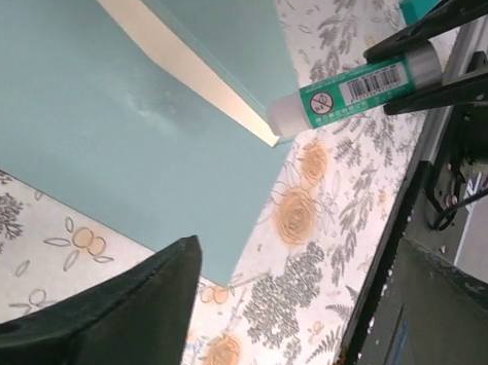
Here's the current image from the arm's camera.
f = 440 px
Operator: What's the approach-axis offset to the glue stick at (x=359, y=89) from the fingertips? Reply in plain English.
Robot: The approach-axis offset between the TCP and the glue stick at (x=359, y=89) is 7.3 cm.
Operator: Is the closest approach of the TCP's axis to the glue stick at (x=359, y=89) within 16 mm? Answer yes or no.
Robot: no
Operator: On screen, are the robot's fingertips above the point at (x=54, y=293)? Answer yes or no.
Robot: Yes.
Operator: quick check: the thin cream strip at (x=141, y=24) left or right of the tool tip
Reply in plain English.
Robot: Compared with the jaws, the thin cream strip at (x=141, y=24) is off to the left.
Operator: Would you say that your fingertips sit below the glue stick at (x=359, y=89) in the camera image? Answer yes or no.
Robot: Yes.
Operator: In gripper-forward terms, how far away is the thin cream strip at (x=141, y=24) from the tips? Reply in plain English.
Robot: The thin cream strip at (x=141, y=24) lies ahead of the gripper tips, along the gripper axis, by 12.4 cm.
